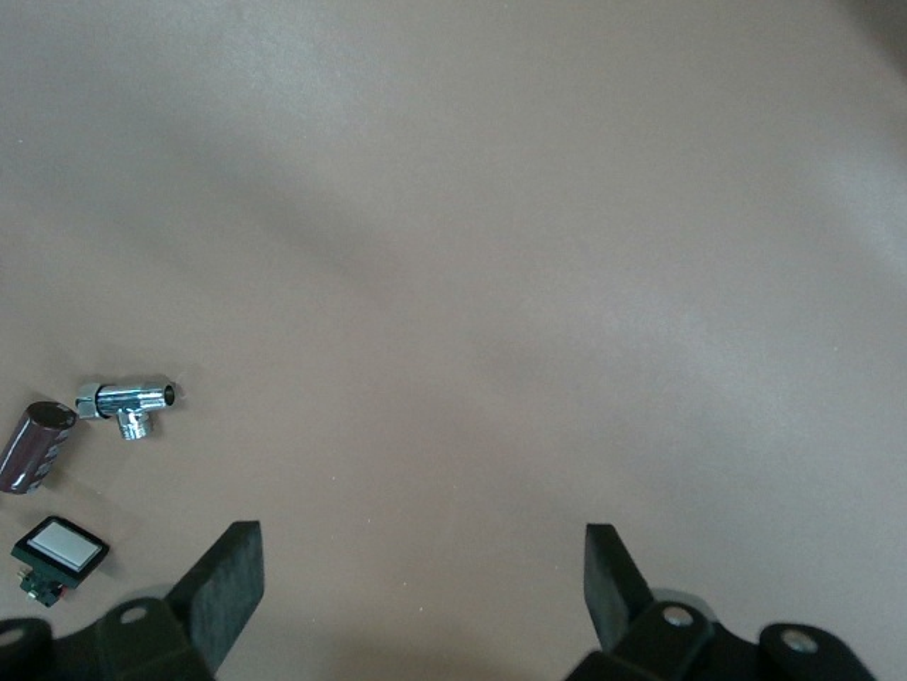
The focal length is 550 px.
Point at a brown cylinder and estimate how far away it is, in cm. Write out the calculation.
Position in the image: (46, 424)
Edge pixels: (8, 491), (57, 403)
Size in the image = √((57 − 8)² + (491 − 403)²) = 101 px
Real size ≈ 6.5 cm
Depth = focal length × real size ÷ size in the image = 550 × 6.5 ÷ 101 = 35.4 cm
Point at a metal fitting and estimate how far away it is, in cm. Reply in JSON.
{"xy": [99, 400], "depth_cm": 36.3}
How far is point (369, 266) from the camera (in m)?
0.364
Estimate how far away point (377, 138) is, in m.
0.346
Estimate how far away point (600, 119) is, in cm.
34.3
